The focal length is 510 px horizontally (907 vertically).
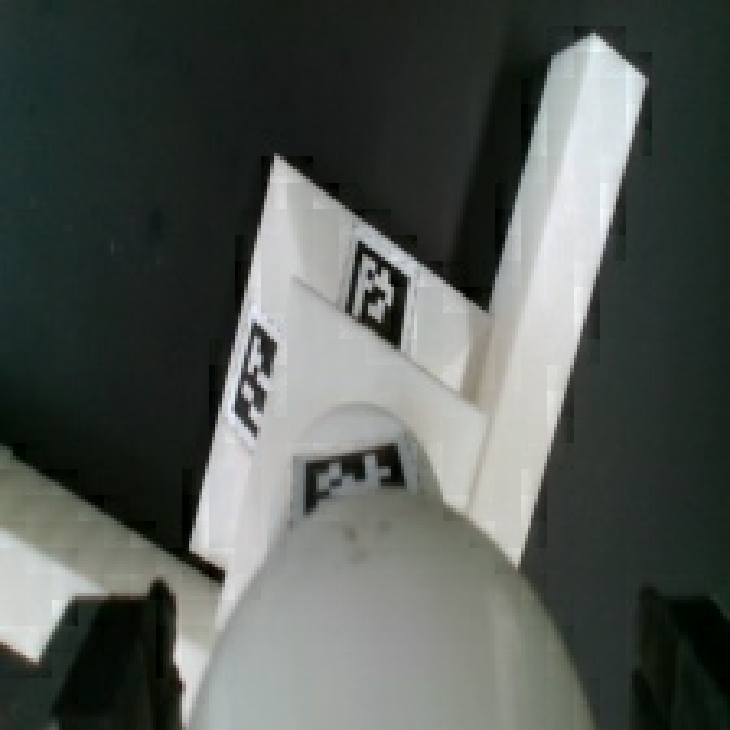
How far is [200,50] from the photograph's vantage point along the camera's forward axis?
180 mm

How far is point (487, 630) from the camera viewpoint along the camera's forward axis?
0.066 metres

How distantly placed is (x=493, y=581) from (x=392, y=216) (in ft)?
0.424

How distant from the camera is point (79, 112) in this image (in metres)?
0.177

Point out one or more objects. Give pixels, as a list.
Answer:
- ball (392, 620)

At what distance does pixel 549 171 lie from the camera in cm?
17.3

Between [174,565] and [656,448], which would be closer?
[174,565]

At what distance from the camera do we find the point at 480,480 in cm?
17.3

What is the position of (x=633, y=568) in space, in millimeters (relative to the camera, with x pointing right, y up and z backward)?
(110, -49, -215)

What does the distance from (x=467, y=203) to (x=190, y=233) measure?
0.102 metres

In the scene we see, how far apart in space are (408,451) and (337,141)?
95 mm

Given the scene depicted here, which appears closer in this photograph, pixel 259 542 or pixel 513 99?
pixel 259 542

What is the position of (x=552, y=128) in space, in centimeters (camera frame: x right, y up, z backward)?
(6.3, 4.5, -17.9)

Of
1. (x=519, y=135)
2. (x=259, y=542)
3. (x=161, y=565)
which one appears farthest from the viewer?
(x=519, y=135)

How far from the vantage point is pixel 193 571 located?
0.183 meters

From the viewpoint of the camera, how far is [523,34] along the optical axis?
191mm

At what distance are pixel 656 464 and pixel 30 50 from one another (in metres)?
0.249

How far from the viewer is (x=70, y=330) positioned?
18.3 cm
